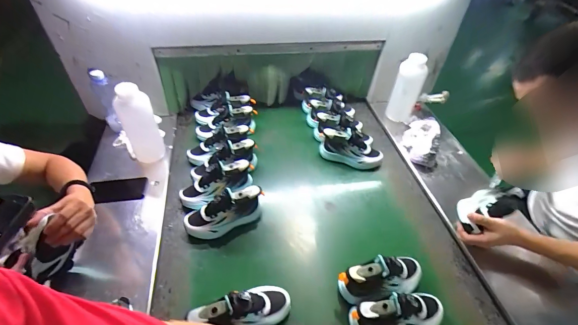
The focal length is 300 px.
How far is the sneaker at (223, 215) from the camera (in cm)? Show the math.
Edge pixels: (185, 230), (263, 194)
Physical size across the line of sight ≈ 22.9 cm
Size in the image = √((263 - 185)² + (230 - 194)²) = 86 px
Depth = focal length × physical size / size in the image = 300 × 22.9 / 86 = 79.9 cm
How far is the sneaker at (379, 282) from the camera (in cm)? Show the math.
Edge pixels: (337, 286), (421, 268)
Physical size across the line of sight ≈ 20.0 cm
Size in the image = √((421 - 337)² + (286 - 268)²) = 86 px
Depth = focal length × physical size / size in the image = 300 × 20.0 / 86 = 69.8 cm
